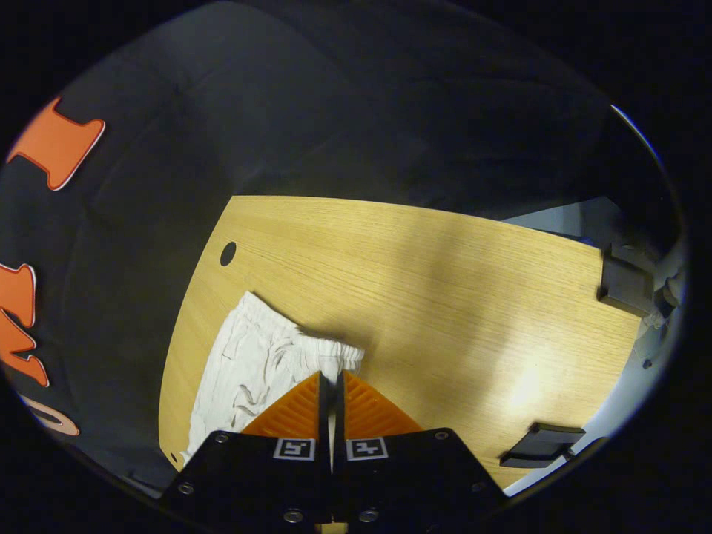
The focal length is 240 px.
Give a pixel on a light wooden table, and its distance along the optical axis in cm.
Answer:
(444, 297), 21.4 cm

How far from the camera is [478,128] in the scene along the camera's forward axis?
529 millimetres

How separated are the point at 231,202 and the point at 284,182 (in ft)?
0.51

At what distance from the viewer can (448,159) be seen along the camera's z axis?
67.6cm

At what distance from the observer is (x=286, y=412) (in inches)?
3.43

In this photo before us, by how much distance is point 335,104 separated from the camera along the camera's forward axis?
44.8 cm

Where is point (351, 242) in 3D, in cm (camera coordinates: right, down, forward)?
(-0.5, -3.4, 29.2)

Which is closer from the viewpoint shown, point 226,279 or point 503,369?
point 503,369

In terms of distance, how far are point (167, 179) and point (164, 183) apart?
0.043ft

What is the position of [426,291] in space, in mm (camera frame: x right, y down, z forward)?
(70, 27, 224)

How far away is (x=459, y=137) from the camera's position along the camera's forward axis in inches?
23.06

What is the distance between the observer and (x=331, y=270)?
0.29 m

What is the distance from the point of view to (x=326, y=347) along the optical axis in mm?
160

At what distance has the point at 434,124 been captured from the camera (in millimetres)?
548

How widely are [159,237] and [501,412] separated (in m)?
0.65

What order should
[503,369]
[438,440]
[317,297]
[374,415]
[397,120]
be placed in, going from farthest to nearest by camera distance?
1. [397,120]
2. [317,297]
3. [503,369]
4. [374,415]
5. [438,440]

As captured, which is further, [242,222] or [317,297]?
[242,222]

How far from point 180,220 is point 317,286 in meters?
0.41
